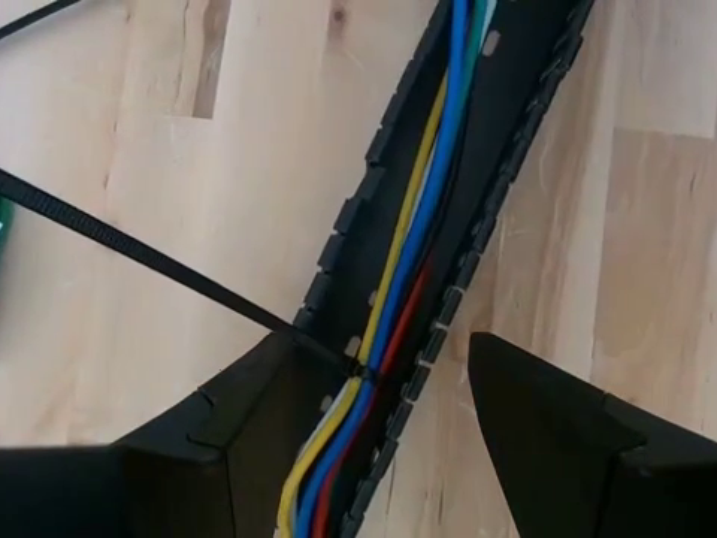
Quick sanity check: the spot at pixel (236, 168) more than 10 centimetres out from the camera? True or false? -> true
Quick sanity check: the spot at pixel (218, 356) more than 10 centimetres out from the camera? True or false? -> true
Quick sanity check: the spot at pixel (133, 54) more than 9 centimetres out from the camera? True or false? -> true
